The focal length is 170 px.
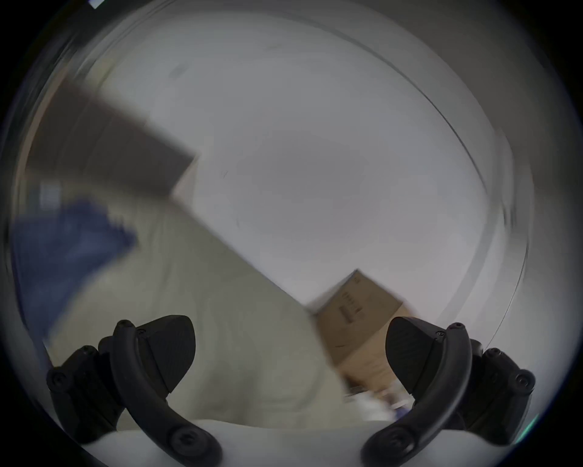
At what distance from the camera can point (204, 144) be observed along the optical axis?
1.150 meters

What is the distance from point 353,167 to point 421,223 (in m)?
0.827

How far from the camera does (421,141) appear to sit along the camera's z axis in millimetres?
1265

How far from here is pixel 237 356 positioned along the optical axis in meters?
0.400

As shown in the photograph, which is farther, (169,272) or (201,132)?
(201,132)

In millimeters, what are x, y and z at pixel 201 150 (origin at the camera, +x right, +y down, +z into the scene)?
(-723, -671, 1151)

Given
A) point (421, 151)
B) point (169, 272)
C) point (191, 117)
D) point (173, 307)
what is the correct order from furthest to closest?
point (421, 151) > point (191, 117) > point (169, 272) > point (173, 307)

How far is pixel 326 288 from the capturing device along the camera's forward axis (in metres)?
1.283

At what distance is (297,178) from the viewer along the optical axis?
1217mm

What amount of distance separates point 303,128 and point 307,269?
43.47 inches

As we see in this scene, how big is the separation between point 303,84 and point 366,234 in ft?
4.734

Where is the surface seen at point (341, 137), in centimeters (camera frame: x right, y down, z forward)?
(40.1, -77.9, 122.2)

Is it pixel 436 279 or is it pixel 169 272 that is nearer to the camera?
pixel 169 272

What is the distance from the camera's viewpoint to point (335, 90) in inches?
46.95

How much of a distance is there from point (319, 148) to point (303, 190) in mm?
364

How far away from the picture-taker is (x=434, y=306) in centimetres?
137.4

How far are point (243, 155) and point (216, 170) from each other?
23.9 cm

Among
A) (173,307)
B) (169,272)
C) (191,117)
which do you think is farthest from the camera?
(191,117)

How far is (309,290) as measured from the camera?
4.179ft

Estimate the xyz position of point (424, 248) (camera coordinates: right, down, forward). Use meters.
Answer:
(1.258, 0.139, 1.320)

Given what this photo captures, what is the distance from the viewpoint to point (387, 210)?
1277mm

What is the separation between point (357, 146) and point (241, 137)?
3.062ft

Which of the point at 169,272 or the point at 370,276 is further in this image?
the point at 370,276
